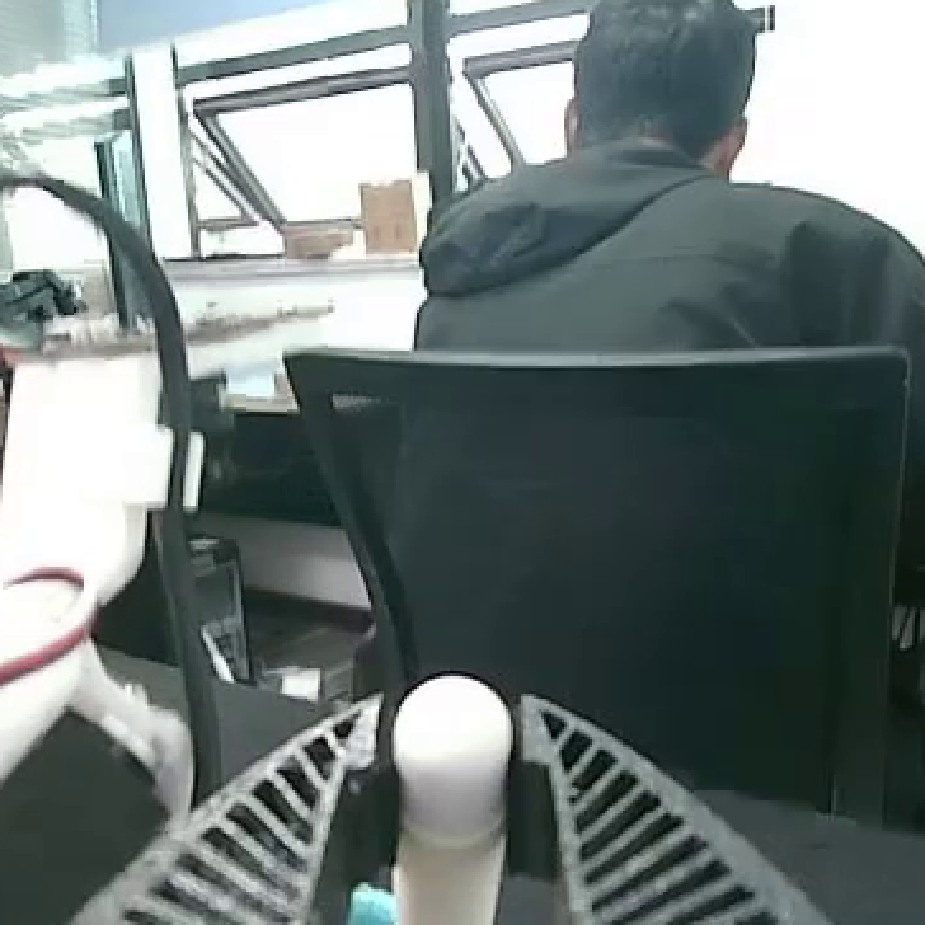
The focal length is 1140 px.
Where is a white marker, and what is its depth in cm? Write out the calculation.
Position in the image: (451, 829)
Opposite edges: (400, 916), (494, 916)
Apparent span = 494 − 400 = 94 px
Physical span ≈ 1.1 cm
Distance = focal length × physical span ÷ apparent span = 1140 × 1.1 ÷ 94 = 13.3 cm
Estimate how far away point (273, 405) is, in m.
2.360
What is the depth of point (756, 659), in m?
0.716
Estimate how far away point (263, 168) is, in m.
2.773
